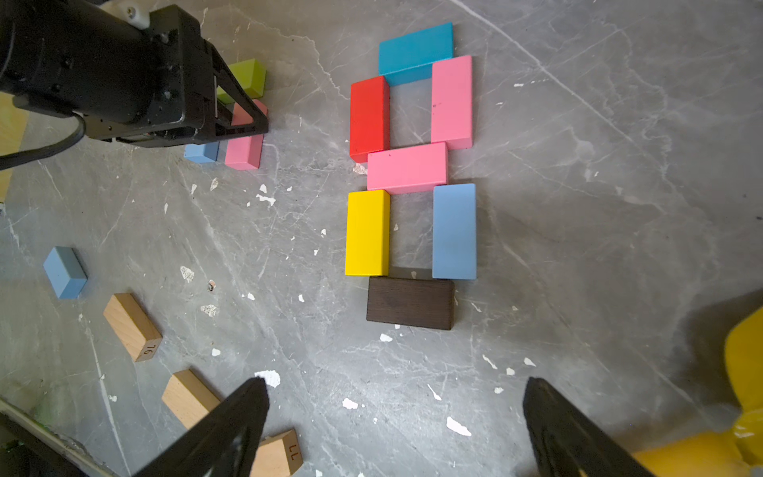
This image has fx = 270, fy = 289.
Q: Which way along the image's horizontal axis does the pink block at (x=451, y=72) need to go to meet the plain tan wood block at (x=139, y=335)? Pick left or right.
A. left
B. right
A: A. left
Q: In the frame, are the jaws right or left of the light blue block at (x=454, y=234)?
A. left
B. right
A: A. left
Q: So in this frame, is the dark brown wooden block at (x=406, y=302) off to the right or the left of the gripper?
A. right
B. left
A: A. right
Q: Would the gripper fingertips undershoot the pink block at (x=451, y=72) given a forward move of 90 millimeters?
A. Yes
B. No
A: A. Yes
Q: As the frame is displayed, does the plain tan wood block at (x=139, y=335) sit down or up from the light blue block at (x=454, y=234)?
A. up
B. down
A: B. down
